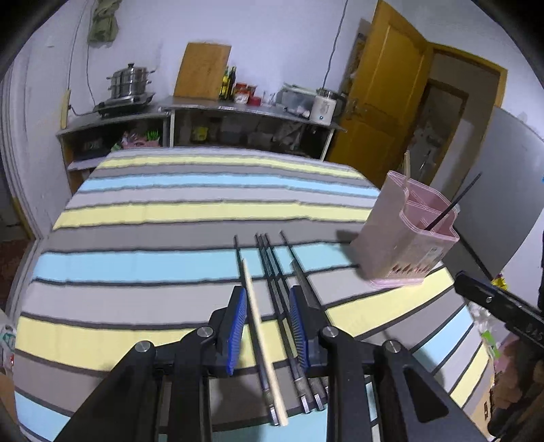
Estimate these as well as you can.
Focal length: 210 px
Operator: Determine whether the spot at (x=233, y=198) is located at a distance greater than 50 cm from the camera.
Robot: no
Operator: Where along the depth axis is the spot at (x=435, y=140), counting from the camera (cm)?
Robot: roughly 270.7 cm
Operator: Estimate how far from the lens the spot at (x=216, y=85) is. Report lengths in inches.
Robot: roughly 43.9 in
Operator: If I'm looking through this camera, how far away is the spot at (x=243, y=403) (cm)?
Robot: roughly 14.0 cm
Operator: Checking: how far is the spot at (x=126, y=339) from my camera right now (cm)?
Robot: roughly 15.1 cm
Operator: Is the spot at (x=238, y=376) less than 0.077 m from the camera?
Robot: no
